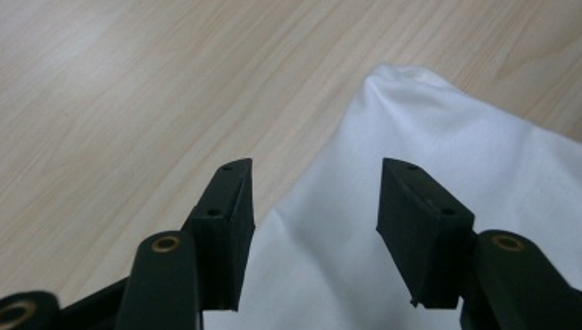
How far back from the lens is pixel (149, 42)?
Approx. 8.7 inches.

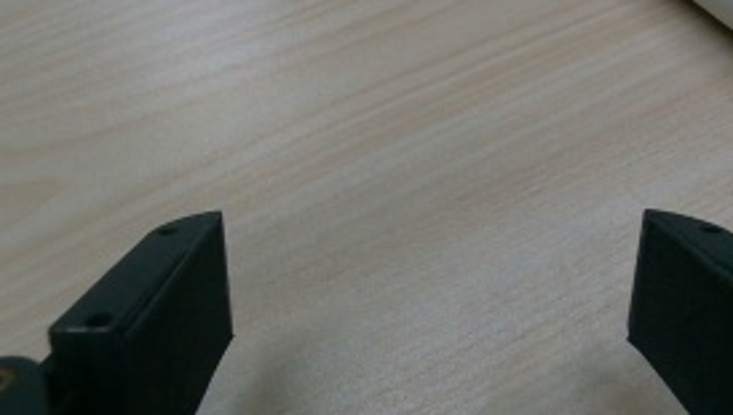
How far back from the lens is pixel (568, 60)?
Approx. 6.1 inches.

